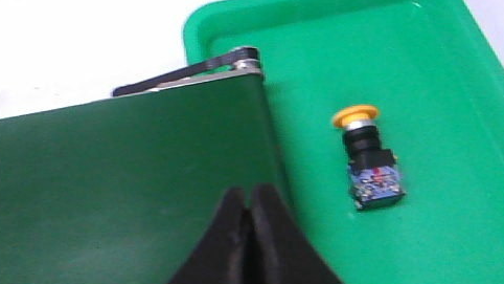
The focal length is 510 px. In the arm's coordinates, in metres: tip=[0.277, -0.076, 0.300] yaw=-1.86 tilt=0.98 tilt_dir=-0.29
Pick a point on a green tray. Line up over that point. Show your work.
Green tray: pixel (474, 263)
Where the gripper would land: below the picture
Gap right in the picture ≈ 0.156 m
Gap up in the picture ≈ 0.072 m
Picture right, in the arm's axes = (cos(yaw), sin(yaw)) = (cos(-1.86), sin(-1.86)) = (-0.285, -0.958)
Picture up, in the arm's axes = (-sin(yaw), cos(yaw)) = (0.958, -0.285)
Move = gap right × picture right + gap up × picture up = 0.156 × (-0.285, -0.958) + 0.072 × (0.958, -0.285) = (0.025, -0.170) m
Goal = tip + move = (0.277, -0.076) + (0.025, -0.170) = (0.302, -0.246) m
Length of the move = √(0.025² + (-0.170)²) = 0.172 m
Lined up already (within 0.02 m)? 0.172 ≥ 0.02, so no
